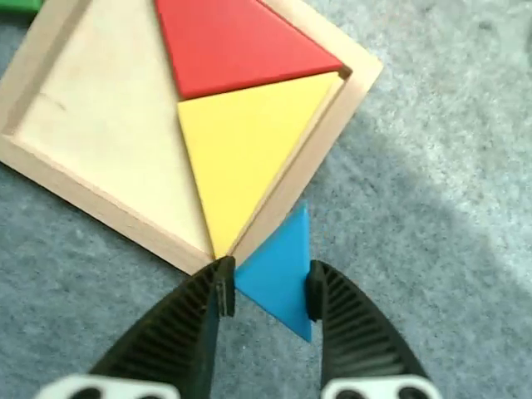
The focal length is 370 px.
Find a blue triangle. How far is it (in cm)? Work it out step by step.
Position in the image: (272, 276)
Edges: (235, 274), (307, 273)
Apparent size = sqrt((307 - 235)^2 + (274 - 273)^2) = 72 px
Real size ≈ 2.3 cm
Distance = focal length * real size / apparent size = 370 * 2.3 / 72 = 11.8 cm
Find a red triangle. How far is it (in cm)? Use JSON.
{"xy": [228, 45], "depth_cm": 15.0}
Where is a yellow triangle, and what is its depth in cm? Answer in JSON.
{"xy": [241, 133], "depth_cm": 15.5}
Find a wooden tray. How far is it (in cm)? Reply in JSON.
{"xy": [89, 124], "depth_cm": 15.5}
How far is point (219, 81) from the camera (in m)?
0.152
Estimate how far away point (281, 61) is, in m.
0.154
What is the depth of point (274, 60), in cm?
15.3
